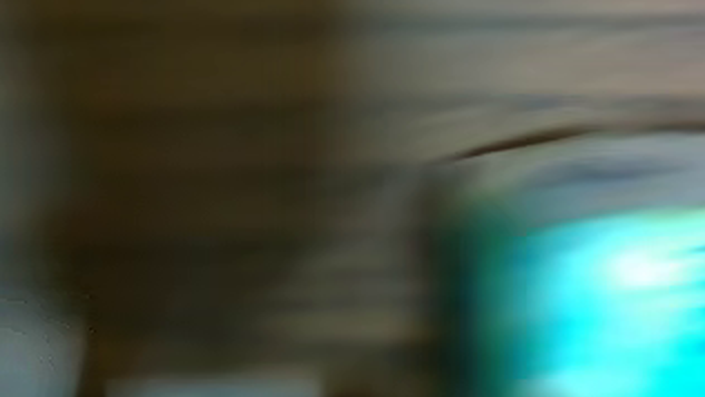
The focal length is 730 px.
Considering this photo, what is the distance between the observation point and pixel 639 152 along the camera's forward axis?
9.3cm

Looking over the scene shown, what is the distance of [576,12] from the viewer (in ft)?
0.282

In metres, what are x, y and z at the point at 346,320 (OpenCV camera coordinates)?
(-0.001, 0.015, 0.092)

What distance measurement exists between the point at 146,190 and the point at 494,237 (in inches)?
1.69

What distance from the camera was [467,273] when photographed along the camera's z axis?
0.094m

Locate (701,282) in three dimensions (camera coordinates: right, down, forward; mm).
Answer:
(41, 10, 93)

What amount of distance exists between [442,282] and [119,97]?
4.6 centimetres

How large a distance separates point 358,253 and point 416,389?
2.2 cm

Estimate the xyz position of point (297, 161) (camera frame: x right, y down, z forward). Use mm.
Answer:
(-7, -4, 85)

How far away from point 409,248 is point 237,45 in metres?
0.032

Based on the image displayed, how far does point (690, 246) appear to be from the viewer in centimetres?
9.3

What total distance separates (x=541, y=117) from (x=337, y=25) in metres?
0.027

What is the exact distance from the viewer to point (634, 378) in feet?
0.308

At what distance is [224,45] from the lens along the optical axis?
0.079 m

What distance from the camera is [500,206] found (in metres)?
0.092

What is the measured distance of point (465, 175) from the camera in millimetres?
89

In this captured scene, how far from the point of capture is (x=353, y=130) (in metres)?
0.085
